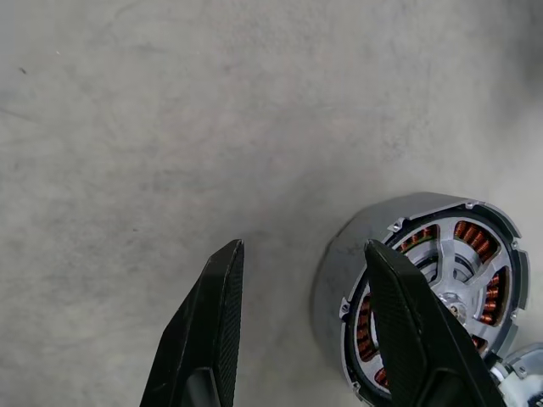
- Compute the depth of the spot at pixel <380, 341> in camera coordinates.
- About 8.5 centimeters.
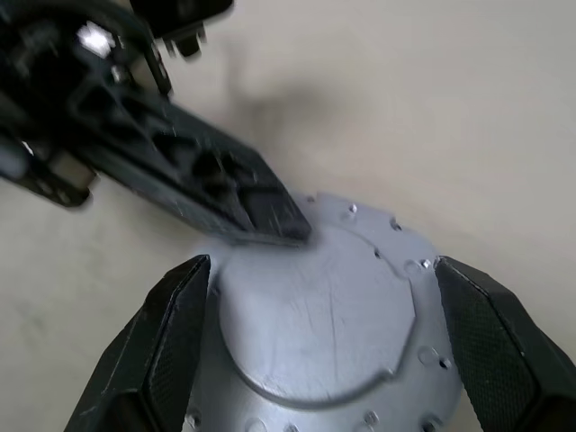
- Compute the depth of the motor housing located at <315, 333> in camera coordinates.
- About 8.9 centimeters.
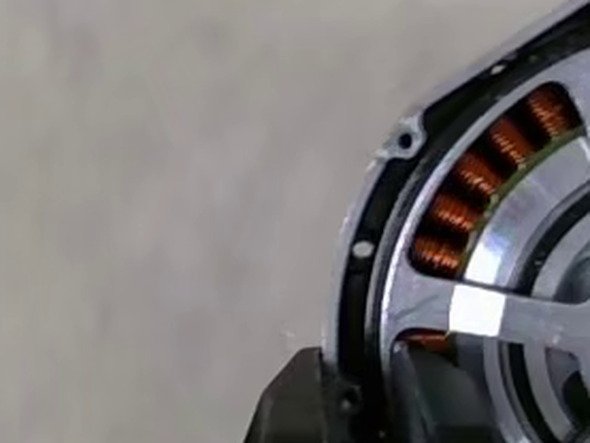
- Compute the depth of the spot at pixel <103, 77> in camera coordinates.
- About 17.8 centimeters.
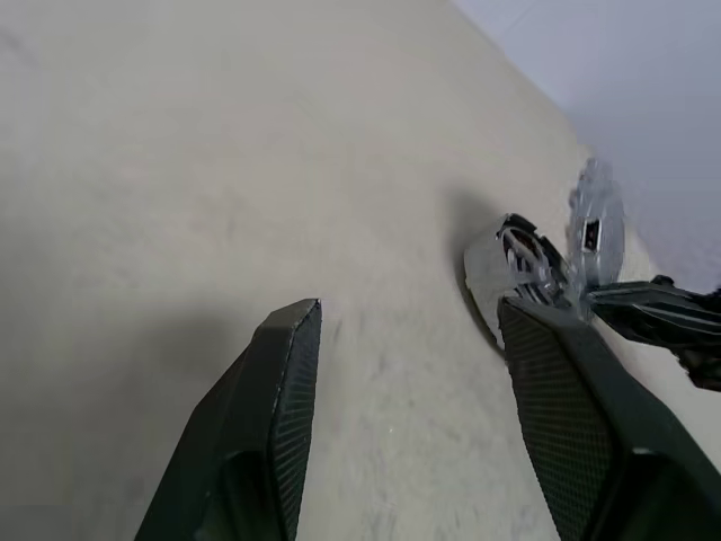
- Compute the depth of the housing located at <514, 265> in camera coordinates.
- About 19.7 centimeters.
